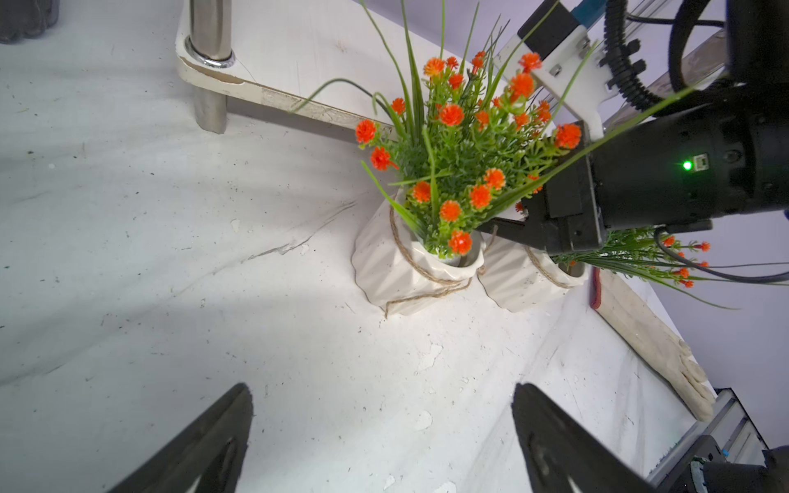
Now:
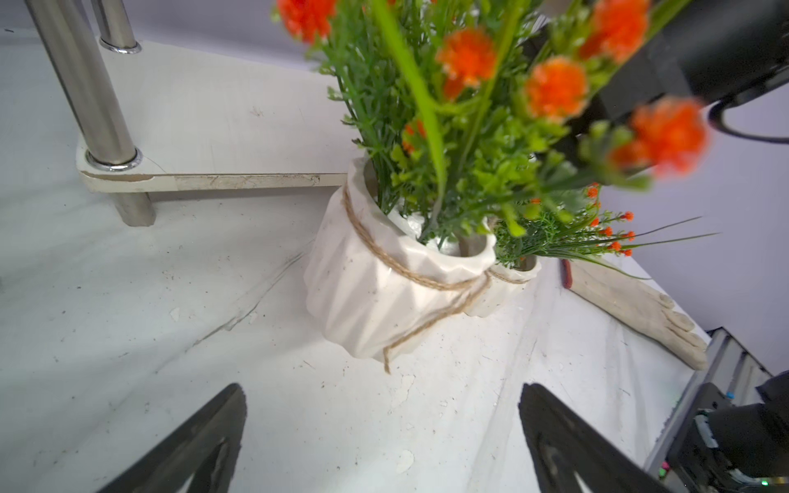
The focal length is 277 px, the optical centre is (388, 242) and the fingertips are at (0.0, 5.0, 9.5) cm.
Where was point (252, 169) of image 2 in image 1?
[333, 103]
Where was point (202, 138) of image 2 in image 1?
[289, 57]
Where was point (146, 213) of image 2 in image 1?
[220, 120]
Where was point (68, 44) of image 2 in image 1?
out of view
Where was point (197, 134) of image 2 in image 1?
[286, 52]
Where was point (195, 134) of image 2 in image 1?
[283, 51]
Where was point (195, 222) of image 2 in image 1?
[262, 143]
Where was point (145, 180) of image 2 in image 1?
[235, 83]
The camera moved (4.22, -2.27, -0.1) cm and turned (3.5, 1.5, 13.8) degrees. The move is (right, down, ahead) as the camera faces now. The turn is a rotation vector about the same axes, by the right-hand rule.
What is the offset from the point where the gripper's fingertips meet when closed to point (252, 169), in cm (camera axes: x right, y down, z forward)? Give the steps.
Match in image 1: (333, 103)
Lens distortion: small
Corrected for the turn = (333, 103) rotated by (-3.5, -1.5, -13.8) degrees = (298, 140)
Disparity in x = 298 - 252 = 46 px
Pixels from centre = 298 - 388 = -90 px
Depth = (focal length * move right - pixels from centre * move ahead) / disparity = (277 * 4.22 - (-90) * (-0.1)) / 46 = (1168.94 - 9) / 46 = 1159.94 / 46 = 25.2 cm
Right of the camera: about -12.3 cm
Down from the camera: about -6.2 cm
From the fingertips = (right, down, depth) - fingertips = (-12.3, -6.2, 25.2) - (0.0, 5.0, 9.5) = (-12.3, -11.2, 15.7) cm
Would the fingertips close on that exact spot? no
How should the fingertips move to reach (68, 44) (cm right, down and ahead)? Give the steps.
Match in image 1: out of view, so can't triangulate
Depth by eye: about 14.4 cm
Right of the camera: about -16.7 cm
Down from the camera: about -9.7 cm
From the fingertips = (right, down, depth) - fingertips = (-16.7, -9.7, 14.4) - (0.0, 5.0, 9.5) = (-16.7, -14.7, 4.9) cm
Would the fingertips close on that exact spot? no
